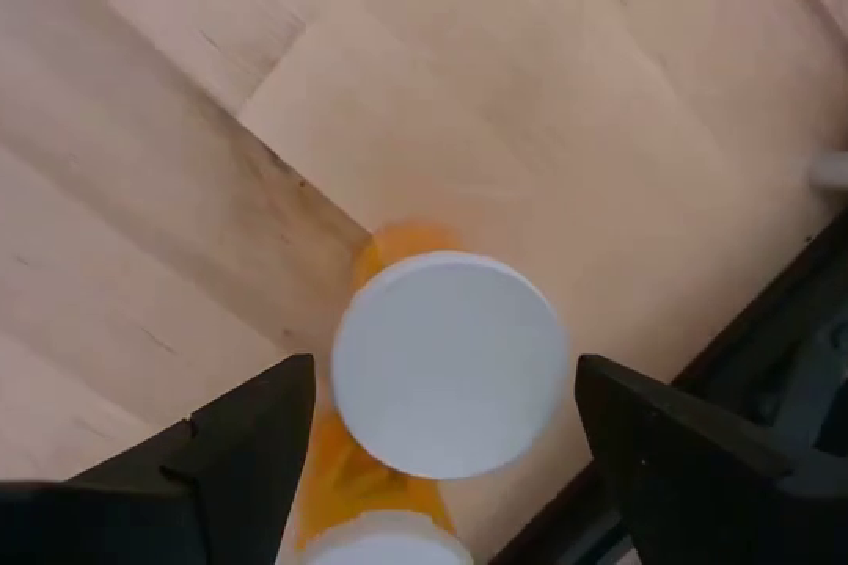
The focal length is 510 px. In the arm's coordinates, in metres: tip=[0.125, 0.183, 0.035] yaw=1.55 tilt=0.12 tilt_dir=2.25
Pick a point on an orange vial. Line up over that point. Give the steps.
Orange vial: at (451, 364)
Spot straight below the gripper: (452, 369)
Offset right in the image ≈ -0.005 m
Offset up in the image ≈ 0.012 m
Image right, in the arm's axes = (cos(yaw), sin(yaw)) = (cos(1.55), sin(1.55)) = (0.021, 1.000)
Image up, in the arm's axes = (-sin(yaw), cos(yaw)) = (-1.000, 0.021)
Move = offset right * image right + offset up * image up = -0.005 * (0.021, 1.000) + 0.012 * (-1.000, 0.021) = (-0.012, -0.005) m
Target = tip + move = (0.125, 0.183) + (-0.012, -0.005) = (0.113, 0.178) m
Length of the move = sqrt((-0.012)^2 + (-0.005)^2) = 0.013 m
Lined up already (within 0.02 m)? 0.013 < 0.02, so yes
